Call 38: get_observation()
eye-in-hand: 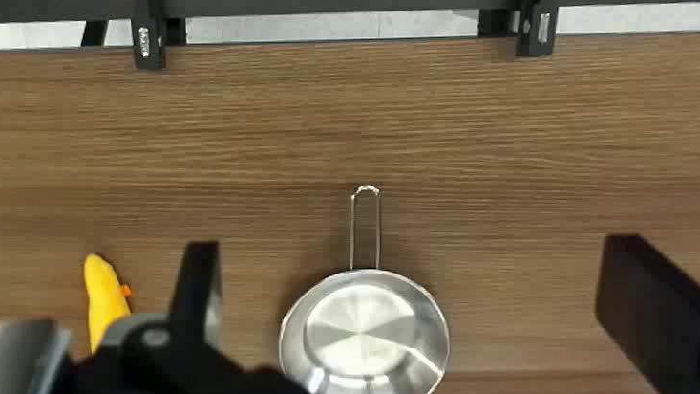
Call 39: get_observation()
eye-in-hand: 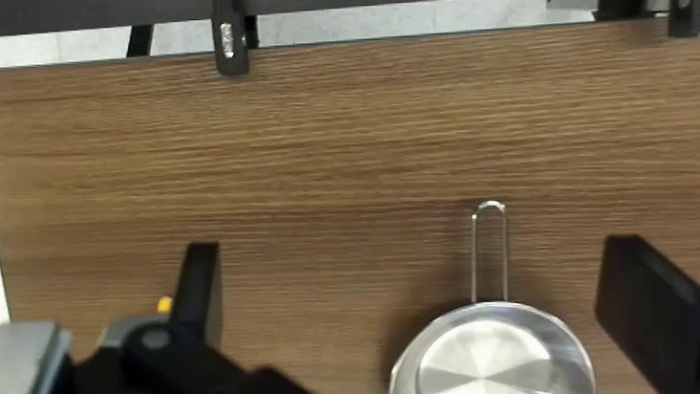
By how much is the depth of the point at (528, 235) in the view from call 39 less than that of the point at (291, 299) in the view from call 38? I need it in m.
0.101 metres
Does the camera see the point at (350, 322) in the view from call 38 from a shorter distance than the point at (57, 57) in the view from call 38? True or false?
False
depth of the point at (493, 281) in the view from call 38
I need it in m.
0.578 metres
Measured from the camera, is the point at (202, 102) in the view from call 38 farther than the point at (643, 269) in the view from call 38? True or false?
True
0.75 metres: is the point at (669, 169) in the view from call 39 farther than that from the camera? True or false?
False
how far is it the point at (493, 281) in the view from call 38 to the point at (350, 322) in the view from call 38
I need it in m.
0.120 metres
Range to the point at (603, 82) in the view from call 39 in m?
0.444 metres
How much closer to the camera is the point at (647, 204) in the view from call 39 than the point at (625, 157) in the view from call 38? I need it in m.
0.075 metres
